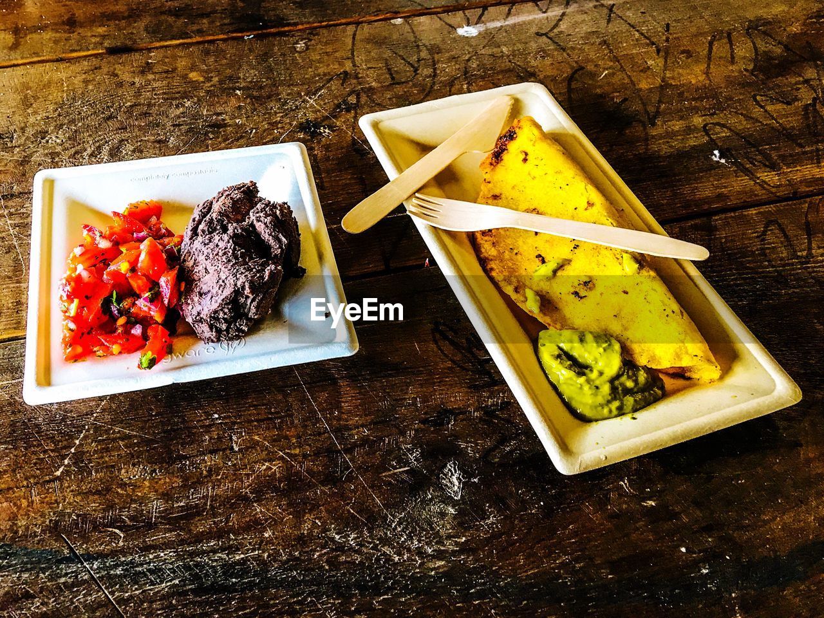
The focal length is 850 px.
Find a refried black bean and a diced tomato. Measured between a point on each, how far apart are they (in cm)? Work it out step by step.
Refried black bean: pixel (237, 261), depth ~ 42.6 cm
Diced tomato: pixel (122, 288), depth ~ 43.5 cm
Offset in the image plane ~ 6.2 cm
Depth offset = 43.5 - 42.6 = 0.9 cm
Total distance = sqrt(offset in the image plane**2 + depth offset**2) = sqrt(6.2**2 + 0.9**2) = 6.3 cm
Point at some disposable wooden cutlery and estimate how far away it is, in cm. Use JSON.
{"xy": [546, 225], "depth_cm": 44.8}
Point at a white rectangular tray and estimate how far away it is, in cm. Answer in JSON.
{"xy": [512, 340], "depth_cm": 43.0}
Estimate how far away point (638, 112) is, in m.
0.602
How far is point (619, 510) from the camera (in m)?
0.425
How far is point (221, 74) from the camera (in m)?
0.601
